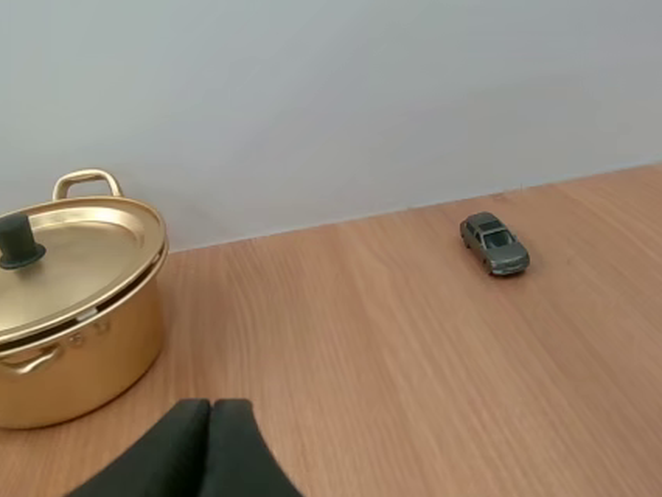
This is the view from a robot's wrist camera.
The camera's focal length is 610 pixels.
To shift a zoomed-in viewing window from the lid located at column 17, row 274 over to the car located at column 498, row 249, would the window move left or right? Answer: right
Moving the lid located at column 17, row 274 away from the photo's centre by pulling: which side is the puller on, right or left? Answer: left
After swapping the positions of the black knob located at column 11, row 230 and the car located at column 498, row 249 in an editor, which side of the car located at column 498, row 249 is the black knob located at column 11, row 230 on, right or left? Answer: right
